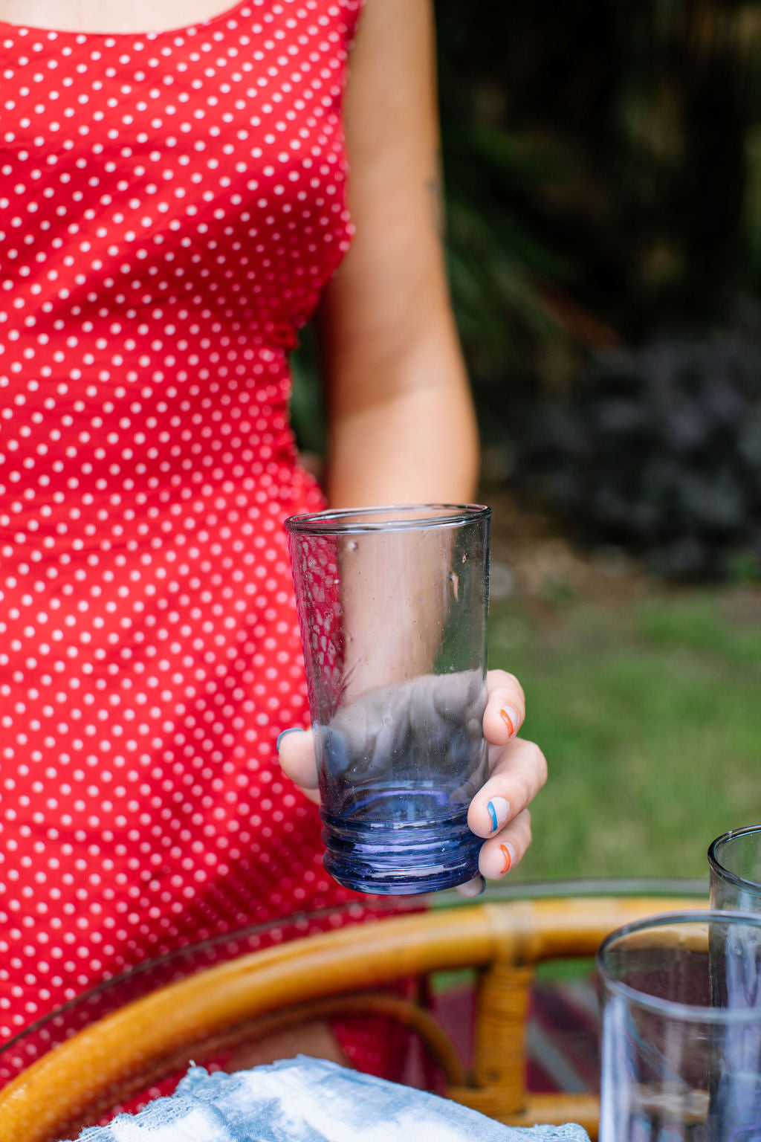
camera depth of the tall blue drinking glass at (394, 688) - 0.630 m.
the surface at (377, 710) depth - 0.632 m.
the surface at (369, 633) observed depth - 0.627 m.
